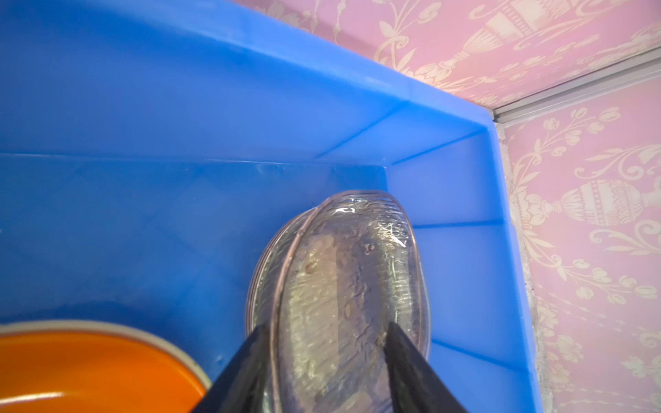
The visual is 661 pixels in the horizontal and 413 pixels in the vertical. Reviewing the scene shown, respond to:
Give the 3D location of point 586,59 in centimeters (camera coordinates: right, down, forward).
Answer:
(39.7, -20.6, 35.4)

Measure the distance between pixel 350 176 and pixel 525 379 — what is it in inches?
7.08

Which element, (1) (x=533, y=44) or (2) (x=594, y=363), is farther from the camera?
(2) (x=594, y=363)

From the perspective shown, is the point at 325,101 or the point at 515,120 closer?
the point at 325,101

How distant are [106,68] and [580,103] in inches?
26.52

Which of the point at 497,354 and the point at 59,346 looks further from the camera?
the point at 497,354

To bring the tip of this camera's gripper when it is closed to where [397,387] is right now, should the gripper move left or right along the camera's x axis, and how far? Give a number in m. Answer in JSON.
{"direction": "right", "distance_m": 0.024}

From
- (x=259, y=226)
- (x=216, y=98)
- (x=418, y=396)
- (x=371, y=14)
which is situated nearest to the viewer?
(x=418, y=396)

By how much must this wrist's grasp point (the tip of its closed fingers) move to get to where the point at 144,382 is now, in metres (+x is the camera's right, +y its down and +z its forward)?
(-0.076, 0.019, 0.000)

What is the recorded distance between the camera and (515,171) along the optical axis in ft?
1.723

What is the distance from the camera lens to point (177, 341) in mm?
120

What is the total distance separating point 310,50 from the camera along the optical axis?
75mm

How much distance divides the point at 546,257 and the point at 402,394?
2.033 feet

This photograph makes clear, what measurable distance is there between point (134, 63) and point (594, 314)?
736 millimetres

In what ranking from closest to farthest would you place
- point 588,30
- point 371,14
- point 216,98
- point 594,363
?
point 216,98, point 371,14, point 588,30, point 594,363

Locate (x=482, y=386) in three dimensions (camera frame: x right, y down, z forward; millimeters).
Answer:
(115, 127, 171)

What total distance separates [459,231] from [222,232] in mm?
171

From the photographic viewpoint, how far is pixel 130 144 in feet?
0.349

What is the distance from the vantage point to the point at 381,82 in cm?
9.5

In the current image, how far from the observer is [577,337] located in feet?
1.561

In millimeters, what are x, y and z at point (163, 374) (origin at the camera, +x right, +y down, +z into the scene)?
(-70, 68, 98)

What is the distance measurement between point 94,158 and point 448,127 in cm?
19.6

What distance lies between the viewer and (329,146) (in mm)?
152

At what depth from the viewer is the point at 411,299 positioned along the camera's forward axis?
7.26 inches

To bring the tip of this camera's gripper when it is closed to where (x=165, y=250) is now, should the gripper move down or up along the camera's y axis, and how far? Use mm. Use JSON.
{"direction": "up", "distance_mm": 27}

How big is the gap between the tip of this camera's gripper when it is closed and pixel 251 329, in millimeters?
47

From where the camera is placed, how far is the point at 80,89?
0.068 m
